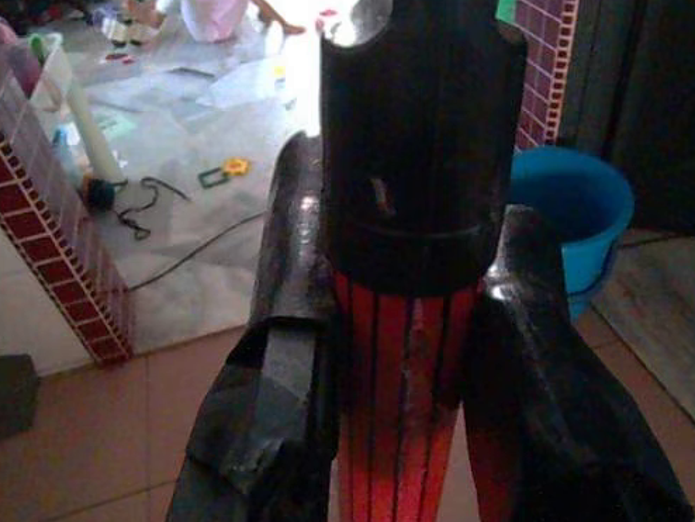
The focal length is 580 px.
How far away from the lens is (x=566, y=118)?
1.021m

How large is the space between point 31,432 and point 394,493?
1.049m

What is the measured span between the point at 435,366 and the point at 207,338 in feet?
3.418

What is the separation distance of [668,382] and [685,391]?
27 millimetres

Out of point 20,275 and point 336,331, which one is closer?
point 336,331

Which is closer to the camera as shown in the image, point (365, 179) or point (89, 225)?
point (365, 179)

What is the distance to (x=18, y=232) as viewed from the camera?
86.4cm

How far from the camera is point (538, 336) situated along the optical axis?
0.070 meters

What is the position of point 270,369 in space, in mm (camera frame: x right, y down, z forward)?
(-9, 12, 66)

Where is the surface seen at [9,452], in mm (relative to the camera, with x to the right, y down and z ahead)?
(-552, 312, 950)

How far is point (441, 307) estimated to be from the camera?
0.226 ft

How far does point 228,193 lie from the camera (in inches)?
55.11

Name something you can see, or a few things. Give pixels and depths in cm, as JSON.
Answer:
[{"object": "red handle", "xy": [396, 443], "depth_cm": 9.2}]

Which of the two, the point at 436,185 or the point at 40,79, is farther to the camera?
the point at 40,79

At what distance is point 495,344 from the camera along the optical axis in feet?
0.240

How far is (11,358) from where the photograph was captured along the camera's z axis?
39.57 inches

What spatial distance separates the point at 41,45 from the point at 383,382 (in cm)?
139.4

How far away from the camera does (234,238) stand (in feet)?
4.187
